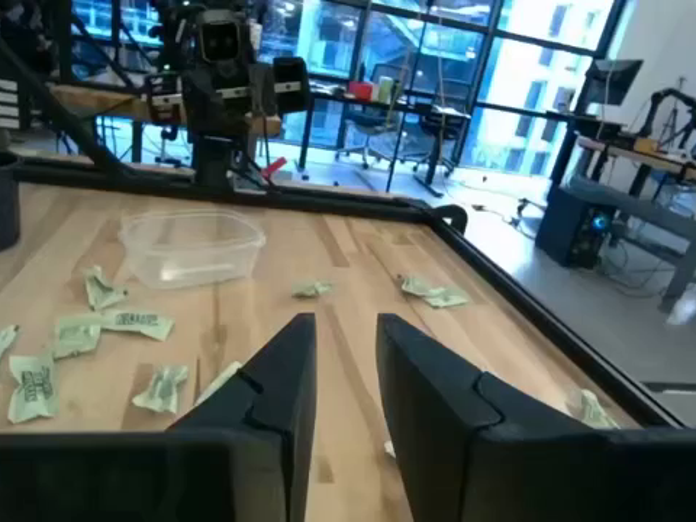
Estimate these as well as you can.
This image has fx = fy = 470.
estimated depth of point (631,26): 4.55 meters
larger camera distance point (263,322) or point (251,273): Point (251,273)
extra camera distance point (677,190) compared to point (145,210): 3.04 meters
point (332,377) depth estimate: 0.38 meters
measured depth of point (219,161): 0.70 meters
dist point (631,26) to point (332,377): 5.44 meters
line length point (677,190) to point (145,210): 4.12 meters
